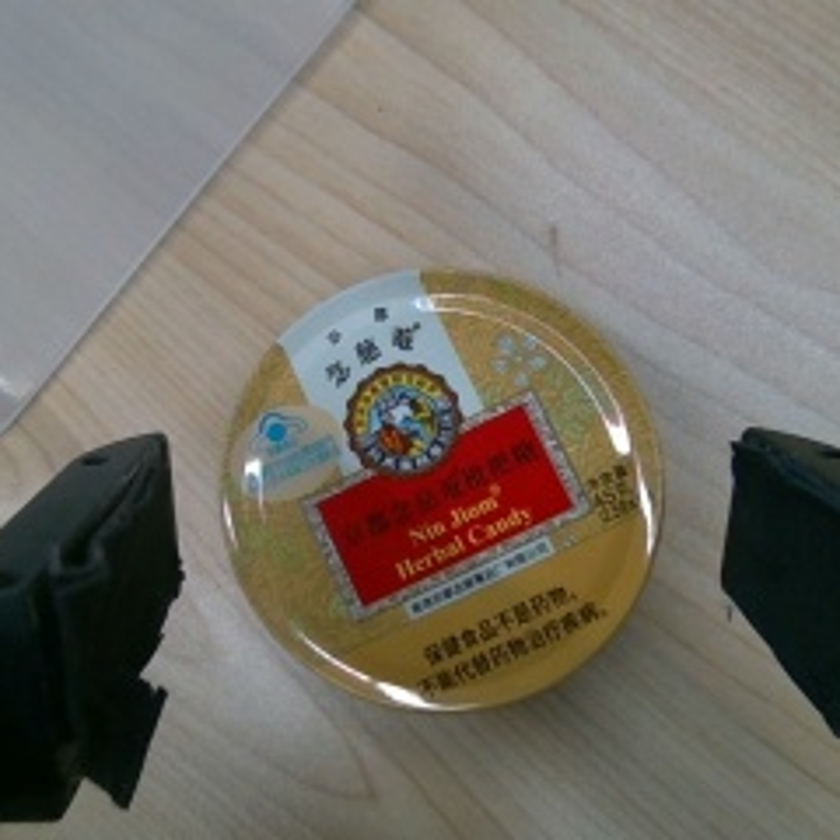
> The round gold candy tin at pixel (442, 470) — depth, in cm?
11.9 centimetres.
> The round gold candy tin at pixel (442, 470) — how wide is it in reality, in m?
0.068 metres.
